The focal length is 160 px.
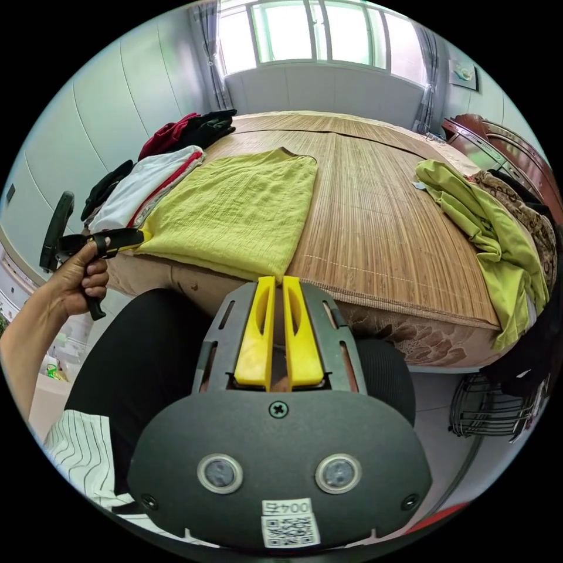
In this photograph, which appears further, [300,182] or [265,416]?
[300,182]

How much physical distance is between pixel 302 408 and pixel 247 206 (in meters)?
0.359

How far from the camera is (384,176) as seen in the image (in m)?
0.417

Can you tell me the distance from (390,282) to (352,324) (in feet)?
0.321

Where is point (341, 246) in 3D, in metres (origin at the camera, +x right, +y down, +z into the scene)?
(0.104, -0.074, 0.280)

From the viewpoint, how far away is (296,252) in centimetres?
27.1

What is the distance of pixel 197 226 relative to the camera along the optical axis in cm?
29.8

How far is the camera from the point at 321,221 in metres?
0.306

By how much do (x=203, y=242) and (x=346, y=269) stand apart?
256mm

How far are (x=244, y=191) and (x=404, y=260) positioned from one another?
373mm

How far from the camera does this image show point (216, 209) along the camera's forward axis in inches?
12.51

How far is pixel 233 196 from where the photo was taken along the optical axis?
0.333 meters

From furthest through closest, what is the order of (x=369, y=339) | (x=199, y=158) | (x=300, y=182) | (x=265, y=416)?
(x=199, y=158), (x=300, y=182), (x=369, y=339), (x=265, y=416)

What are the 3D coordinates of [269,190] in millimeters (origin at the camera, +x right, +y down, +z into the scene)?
(-32, -225, 345)

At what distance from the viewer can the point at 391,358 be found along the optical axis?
19.6 centimetres

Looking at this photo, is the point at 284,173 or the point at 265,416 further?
the point at 284,173

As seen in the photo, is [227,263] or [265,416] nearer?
[265,416]

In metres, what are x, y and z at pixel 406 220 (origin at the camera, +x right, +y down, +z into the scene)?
(0.300, -0.163, 0.314)

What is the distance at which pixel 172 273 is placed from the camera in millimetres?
306

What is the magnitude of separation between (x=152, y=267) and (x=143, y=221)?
0.205 metres

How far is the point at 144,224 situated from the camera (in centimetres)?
31.0

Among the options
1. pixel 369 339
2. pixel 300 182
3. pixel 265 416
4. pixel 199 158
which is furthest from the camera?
pixel 199 158

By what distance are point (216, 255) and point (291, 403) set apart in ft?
0.856
